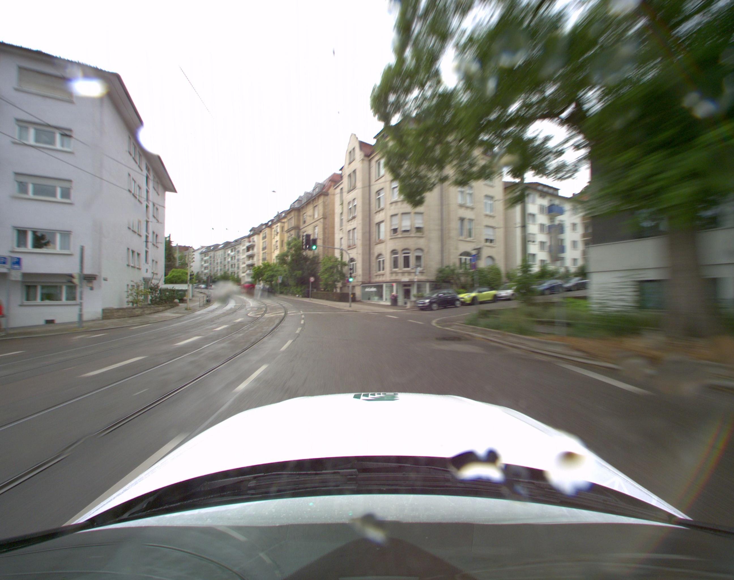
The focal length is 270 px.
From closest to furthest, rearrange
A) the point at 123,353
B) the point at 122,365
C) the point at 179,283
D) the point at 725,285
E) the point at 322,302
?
the point at 122,365, the point at 123,353, the point at 725,285, the point at 322,302, the point at 179,283

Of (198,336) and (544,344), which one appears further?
(198,336)

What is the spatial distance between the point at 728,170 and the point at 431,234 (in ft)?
84.8

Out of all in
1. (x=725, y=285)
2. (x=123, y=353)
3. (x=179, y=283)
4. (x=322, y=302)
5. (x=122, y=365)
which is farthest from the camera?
(x=179, y=283)

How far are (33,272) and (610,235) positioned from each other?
95.7ft

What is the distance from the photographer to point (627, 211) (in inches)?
209

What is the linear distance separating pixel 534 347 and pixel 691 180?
413 centimetres

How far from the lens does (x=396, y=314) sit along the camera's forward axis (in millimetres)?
18335

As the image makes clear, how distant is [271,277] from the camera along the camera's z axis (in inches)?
2197

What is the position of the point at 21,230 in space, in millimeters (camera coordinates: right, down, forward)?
(-18668, -3018, 14623)

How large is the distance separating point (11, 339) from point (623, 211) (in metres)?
21.1

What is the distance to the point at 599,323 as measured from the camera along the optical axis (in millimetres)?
6406

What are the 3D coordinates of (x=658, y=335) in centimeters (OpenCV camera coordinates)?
(576, 93, 552)

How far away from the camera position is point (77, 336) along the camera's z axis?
1134 centimetres

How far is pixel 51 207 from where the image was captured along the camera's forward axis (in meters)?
14.9

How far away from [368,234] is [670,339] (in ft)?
97.8

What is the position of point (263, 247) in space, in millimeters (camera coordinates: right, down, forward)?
(-28759, -10747, 72465)

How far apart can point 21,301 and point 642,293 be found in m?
26.3

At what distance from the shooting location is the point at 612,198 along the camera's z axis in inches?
237

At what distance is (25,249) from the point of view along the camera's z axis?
14.5 metres

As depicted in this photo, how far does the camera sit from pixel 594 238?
13.2 m

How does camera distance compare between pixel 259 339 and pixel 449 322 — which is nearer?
pixel 259 339
